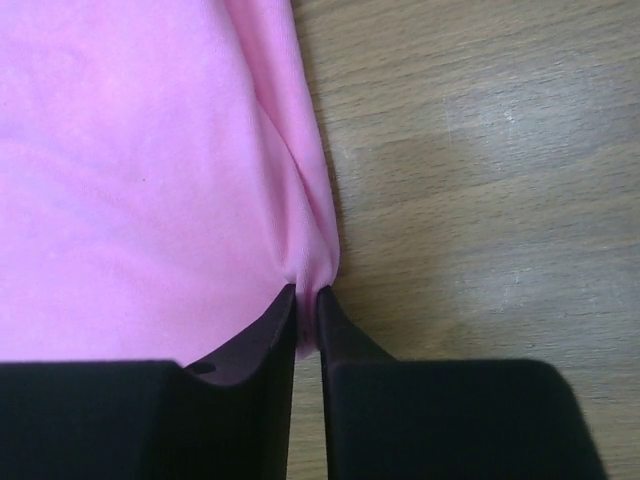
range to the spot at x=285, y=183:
0.140 m
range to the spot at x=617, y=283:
0.128 m
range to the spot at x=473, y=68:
0.127 m
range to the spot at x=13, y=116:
0.161 m
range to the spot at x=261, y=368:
0.074 m
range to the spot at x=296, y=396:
0.166 m
